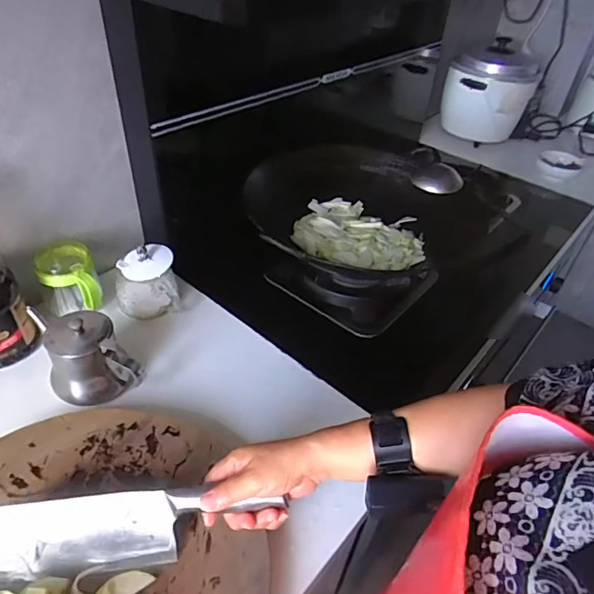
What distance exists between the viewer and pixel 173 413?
0.597 m

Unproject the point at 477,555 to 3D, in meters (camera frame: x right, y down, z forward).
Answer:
(0.108, 0.155, 0.276)

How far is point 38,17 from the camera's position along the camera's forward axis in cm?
56.4

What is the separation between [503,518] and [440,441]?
16.0cm

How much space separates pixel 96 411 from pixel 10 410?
0.210 metres

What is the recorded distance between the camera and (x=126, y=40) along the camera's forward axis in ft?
2.009

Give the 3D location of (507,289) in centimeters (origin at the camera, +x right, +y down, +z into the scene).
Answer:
(51.1, -1.7, 111.9)

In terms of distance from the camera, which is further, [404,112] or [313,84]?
[404,112]

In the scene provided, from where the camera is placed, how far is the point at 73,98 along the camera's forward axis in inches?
25.53

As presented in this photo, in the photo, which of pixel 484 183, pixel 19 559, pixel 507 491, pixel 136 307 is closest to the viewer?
pixel 507 491

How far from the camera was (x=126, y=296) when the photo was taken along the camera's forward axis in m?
0.737

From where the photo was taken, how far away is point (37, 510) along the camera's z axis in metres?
0.434

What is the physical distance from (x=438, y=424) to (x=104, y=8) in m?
0.656

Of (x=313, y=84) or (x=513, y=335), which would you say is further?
(x=513, y=335)

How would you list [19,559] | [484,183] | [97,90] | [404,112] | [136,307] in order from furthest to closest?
[404,112] > [484,183] > [136,307] > [97,90] > [19,559]

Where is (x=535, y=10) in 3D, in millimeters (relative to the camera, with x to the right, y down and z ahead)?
(756, -907, 1460)

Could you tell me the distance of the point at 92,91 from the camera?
2.174 ft

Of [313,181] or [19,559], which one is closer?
[19,559]

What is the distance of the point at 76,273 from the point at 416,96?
1154 millimetres

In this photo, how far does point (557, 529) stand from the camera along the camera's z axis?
0.829ft

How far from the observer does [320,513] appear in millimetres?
544

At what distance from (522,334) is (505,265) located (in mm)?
215

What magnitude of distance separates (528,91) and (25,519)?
1.427m
